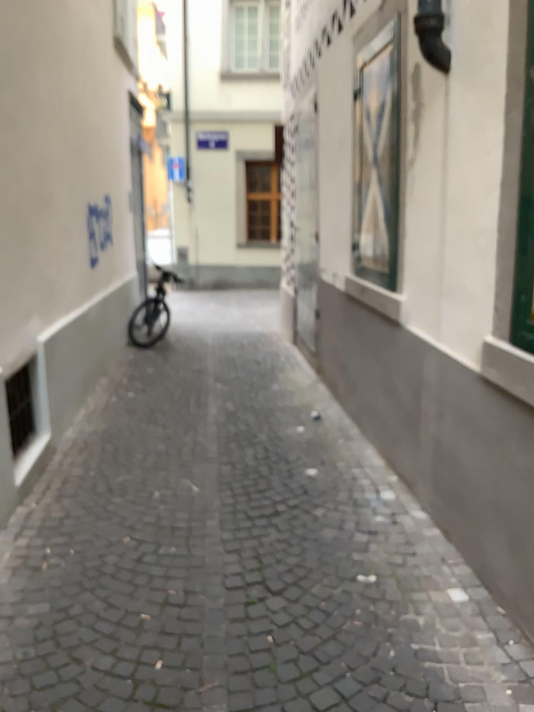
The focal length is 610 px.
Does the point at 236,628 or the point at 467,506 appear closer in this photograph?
the point at 236,628

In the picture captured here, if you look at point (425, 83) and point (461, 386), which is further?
point (425, 83)

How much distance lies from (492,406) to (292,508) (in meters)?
1.28

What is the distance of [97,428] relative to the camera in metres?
4.27

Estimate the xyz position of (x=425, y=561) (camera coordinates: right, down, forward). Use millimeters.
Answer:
(680, 899, 2615)

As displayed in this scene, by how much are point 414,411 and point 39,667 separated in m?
2.10

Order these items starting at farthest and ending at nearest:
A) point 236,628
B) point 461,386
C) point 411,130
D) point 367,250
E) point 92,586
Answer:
point 367,250
point 411,130
point 461,386
point 92,586
point 236,628

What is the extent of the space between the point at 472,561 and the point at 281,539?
0.87 metres

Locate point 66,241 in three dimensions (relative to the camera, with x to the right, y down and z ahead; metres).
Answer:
(-1.51, -0.84, 4.53)

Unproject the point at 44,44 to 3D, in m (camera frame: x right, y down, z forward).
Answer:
(-1.47, -2.03, 3.97)

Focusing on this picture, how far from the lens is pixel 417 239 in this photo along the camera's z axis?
315cm

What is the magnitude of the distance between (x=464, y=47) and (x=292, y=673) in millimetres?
2468

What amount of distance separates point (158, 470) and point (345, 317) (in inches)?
73.9

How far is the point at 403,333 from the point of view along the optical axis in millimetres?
3430

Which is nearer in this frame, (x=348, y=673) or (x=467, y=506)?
(x=348, y=673)

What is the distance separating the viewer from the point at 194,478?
11.7 feet

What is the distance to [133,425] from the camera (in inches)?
173

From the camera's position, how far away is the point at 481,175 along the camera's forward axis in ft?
7.72

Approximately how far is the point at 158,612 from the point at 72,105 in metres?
3.97

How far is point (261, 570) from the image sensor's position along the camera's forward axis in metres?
2.62

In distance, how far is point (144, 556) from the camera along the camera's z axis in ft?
8.87

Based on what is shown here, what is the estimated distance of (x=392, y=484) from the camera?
134 inches

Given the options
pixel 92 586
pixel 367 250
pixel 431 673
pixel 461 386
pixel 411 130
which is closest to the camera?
pixel 431 673
